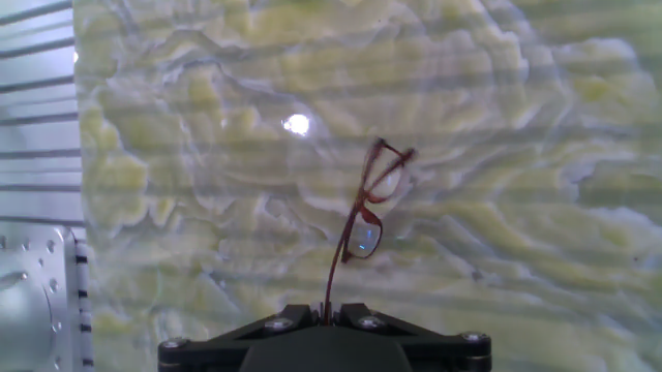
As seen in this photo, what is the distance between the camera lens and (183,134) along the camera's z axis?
1.433 ft

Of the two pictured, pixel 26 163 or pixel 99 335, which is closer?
pixel 99 335

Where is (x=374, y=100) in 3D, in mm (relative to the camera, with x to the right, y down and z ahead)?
(31, -61, 352)

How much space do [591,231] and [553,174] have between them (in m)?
0.042

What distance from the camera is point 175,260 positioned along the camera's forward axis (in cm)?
45.4

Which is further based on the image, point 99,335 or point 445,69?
point 99,335

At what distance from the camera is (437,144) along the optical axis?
1.097 ft

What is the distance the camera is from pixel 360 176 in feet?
1.187

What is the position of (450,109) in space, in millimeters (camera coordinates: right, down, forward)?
(82, -51, 328)

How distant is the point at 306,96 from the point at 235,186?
106 millimetres

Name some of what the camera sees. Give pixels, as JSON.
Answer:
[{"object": "glasses", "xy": [365, 238]}]

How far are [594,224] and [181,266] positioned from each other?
35.1cm

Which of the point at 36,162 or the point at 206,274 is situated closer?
the point at 206,274

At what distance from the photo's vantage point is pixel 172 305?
459mm

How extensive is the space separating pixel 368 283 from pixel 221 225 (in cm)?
14.8

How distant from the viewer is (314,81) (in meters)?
0.373

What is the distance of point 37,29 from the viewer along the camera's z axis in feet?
1.696

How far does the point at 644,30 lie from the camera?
0.905ft
